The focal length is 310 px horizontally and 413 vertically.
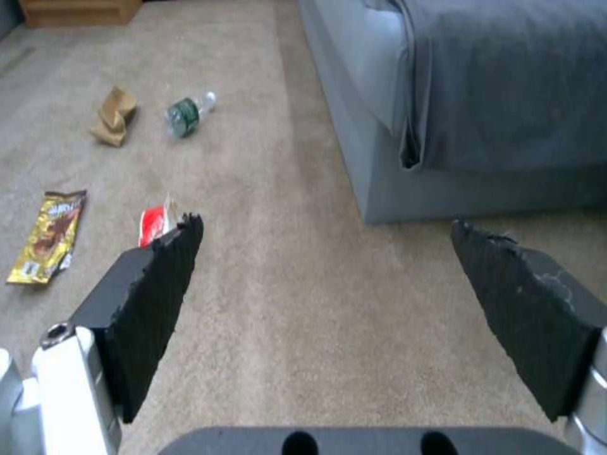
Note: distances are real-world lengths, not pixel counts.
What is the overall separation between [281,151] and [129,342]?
2.430 feet

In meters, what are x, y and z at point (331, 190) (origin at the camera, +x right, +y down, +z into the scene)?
(0.061, -0.067, 0.693)

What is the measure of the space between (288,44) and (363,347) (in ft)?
3.549

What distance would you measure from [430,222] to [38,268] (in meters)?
0.727

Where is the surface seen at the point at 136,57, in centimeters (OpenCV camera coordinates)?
(-64.8, -50.2, 118.2)

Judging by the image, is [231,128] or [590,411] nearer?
[590,411]

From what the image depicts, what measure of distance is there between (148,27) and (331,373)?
4.898 ft

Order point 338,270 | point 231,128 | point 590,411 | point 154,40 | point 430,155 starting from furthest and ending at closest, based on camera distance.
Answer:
1. point 154,40
2. point 231,128
3. point 338,270
4. point 430,155
5. point 590,411

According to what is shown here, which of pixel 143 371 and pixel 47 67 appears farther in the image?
pixel 47 67

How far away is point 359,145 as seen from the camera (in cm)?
60.2

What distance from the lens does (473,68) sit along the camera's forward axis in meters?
0.407

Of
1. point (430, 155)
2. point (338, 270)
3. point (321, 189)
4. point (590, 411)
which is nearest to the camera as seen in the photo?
point (590, 411)

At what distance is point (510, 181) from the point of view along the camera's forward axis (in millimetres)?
574

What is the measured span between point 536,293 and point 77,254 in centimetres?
69.5

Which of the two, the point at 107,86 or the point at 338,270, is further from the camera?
the point at 107,86

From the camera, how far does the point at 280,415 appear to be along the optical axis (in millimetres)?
410

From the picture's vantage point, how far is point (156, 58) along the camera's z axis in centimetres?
117.4

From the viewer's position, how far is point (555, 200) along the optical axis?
616 millimetres

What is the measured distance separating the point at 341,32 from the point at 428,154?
0.282m

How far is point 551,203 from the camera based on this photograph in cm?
62.0

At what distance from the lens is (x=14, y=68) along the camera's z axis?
3.627 feet

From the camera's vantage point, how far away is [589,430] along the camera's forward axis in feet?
0.233

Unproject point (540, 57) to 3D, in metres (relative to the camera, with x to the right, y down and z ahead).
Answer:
(0.319, -0.176, 0.416)
